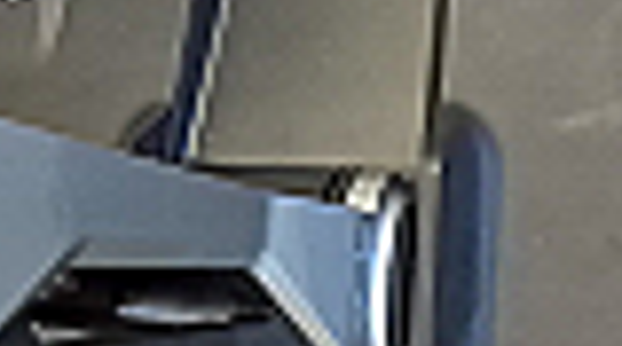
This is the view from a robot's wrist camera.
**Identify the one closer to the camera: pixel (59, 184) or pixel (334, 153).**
pixel (59, 184)

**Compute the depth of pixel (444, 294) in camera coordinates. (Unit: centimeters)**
about 39.8 centimeters

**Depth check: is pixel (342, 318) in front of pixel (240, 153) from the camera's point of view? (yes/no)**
yes

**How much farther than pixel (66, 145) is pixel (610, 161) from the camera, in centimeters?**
about 22.9 centimeters

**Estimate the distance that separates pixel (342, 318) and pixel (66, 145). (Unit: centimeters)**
about 18.9 centimeters

